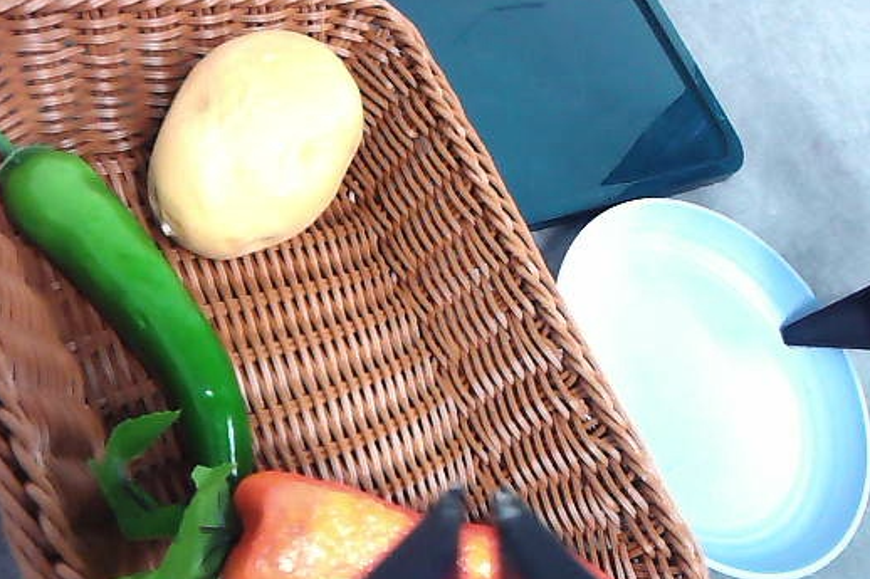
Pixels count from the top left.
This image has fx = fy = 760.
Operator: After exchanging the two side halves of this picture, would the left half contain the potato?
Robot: no
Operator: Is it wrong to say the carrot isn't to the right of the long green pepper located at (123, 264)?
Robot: yes
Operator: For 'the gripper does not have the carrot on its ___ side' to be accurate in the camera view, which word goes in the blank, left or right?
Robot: right
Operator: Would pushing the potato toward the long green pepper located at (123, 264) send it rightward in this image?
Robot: no
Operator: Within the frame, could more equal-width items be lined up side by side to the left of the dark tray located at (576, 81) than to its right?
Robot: yes
